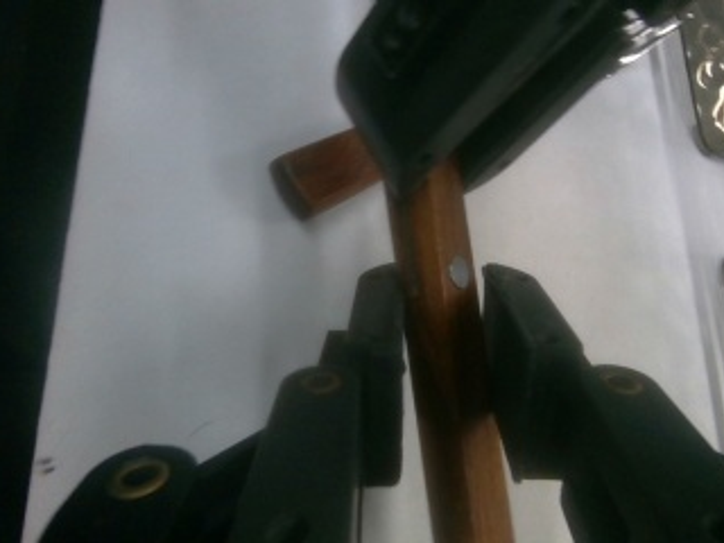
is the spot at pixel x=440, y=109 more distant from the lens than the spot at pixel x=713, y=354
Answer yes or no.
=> No.
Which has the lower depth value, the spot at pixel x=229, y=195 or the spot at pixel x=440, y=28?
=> The spot at pixel x=440, y=28 is closer.
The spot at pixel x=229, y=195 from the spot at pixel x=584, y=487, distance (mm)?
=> My estimate is 95 mm.
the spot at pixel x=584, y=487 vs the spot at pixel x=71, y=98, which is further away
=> The spot at pixel x=71, y=98 is more distant.
